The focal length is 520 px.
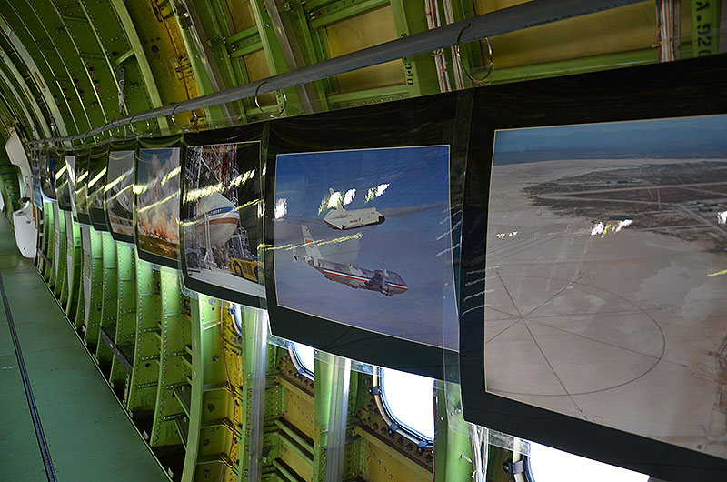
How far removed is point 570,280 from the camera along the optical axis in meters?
1.67

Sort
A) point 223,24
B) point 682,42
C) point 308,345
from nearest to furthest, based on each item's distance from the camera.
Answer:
point 682,42
point 308,345
point 223,24

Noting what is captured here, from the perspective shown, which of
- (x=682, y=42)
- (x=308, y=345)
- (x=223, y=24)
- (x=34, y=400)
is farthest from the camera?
(x=34, y=400)

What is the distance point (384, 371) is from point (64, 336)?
1183 centimetres

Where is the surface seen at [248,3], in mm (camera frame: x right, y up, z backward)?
(-963, 1990, -4367)

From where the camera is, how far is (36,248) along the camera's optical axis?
60.1ft

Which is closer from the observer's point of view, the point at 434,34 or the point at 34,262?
the point at 434,34

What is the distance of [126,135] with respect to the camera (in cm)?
714

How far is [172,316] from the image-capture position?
7215mm

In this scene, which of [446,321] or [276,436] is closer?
[446,321]

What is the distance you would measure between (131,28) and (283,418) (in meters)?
4.53

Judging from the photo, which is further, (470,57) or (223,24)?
(223,24)

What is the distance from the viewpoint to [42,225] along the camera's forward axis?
700 inches

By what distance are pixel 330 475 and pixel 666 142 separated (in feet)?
11.0

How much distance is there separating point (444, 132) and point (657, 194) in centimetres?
83

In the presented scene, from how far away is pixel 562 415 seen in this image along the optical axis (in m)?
1.73

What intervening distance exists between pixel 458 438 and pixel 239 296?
186 centimetres

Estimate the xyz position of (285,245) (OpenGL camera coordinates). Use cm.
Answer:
(-45, -2, -303)

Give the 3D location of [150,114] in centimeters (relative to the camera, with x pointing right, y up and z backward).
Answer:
(-204, 121, -500)

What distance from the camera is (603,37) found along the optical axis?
83.7 inches

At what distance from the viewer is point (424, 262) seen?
7.23ft

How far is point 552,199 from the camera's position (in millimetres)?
1702

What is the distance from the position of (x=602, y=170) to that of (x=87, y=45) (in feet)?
27.6
